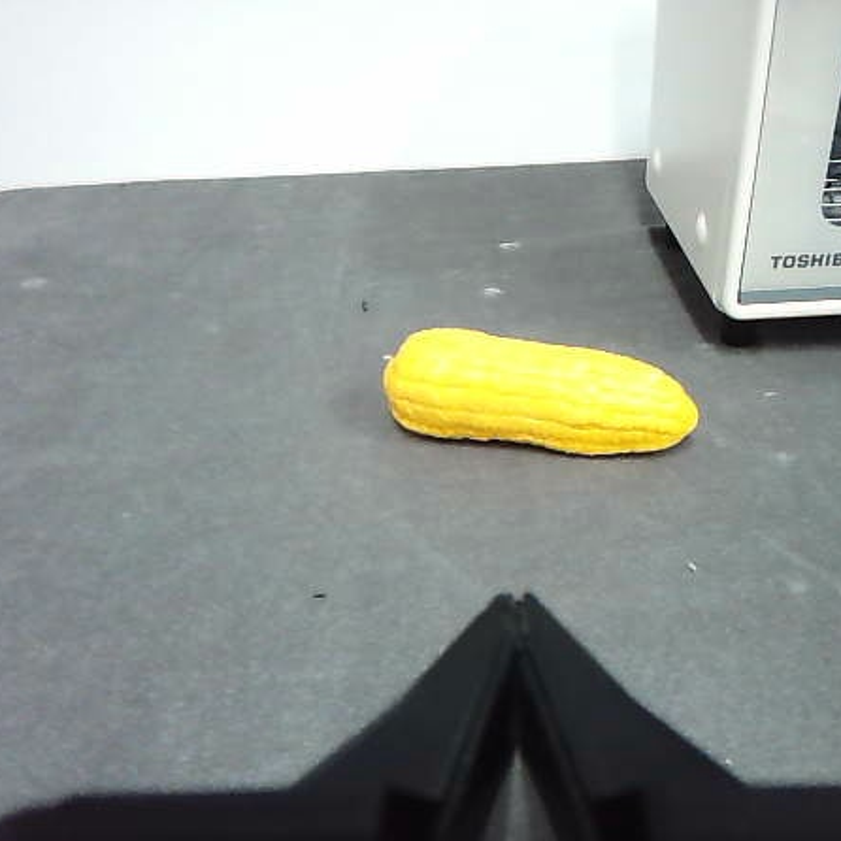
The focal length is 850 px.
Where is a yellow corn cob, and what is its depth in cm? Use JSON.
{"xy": [459, 383], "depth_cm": 35.5}
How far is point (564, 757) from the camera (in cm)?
8.3
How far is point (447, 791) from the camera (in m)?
0.077
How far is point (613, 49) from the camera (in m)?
0.691
